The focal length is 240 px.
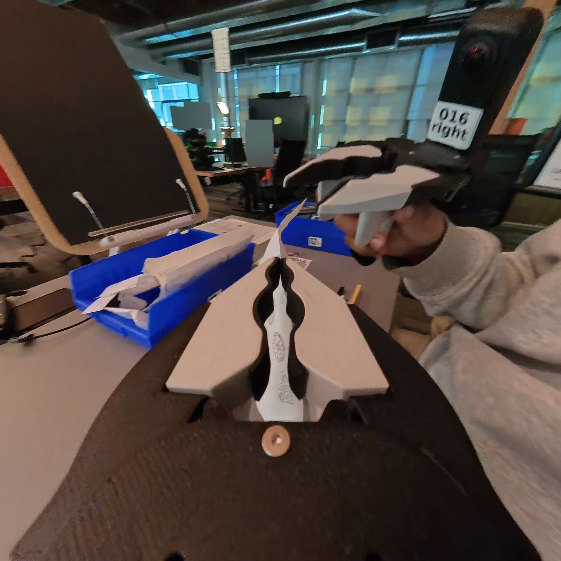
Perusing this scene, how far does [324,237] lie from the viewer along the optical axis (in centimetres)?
73.7

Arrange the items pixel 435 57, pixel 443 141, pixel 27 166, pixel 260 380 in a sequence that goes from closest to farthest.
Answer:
pixel 260 380 → pixel 443 141 → pixel 27 166 → pixel 435 57

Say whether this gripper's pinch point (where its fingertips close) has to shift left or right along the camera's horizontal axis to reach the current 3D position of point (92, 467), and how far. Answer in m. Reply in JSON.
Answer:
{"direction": "left", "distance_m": 0.039}

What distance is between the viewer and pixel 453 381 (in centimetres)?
25.2

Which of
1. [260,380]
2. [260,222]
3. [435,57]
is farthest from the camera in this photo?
[435,57]

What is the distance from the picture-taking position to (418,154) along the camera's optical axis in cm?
19.6

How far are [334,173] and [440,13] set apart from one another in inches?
236.24

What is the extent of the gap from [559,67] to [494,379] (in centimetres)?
715.6

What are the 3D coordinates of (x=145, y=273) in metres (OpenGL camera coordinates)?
(-0.209, 0.012, -0.365)

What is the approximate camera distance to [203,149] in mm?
2516

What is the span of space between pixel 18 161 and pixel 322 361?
0.57m

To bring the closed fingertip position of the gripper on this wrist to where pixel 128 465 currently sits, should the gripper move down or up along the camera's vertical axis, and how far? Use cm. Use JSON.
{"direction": "down", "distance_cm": 5.1}

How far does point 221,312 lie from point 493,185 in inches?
104.68

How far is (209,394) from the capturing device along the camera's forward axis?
0.06 metres

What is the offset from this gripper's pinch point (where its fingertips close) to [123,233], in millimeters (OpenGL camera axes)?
(-309, 79, -311)

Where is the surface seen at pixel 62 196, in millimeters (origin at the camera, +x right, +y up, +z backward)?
(-377, 146, -408)

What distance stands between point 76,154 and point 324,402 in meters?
0.59

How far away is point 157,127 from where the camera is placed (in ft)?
1.81

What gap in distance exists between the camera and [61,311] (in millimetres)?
481

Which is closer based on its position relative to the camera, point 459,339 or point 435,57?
point 459,339

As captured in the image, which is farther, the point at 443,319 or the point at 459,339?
the point at 443,319

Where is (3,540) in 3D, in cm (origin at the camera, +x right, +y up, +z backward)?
(-24.5, -23.0, -20.9)

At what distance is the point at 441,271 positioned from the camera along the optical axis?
0.943 feet

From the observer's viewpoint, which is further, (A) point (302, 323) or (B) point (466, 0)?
(B) point (466, 0)

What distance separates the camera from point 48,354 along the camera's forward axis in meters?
0.39

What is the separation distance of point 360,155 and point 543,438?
239 mm

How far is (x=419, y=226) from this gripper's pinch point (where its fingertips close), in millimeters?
169
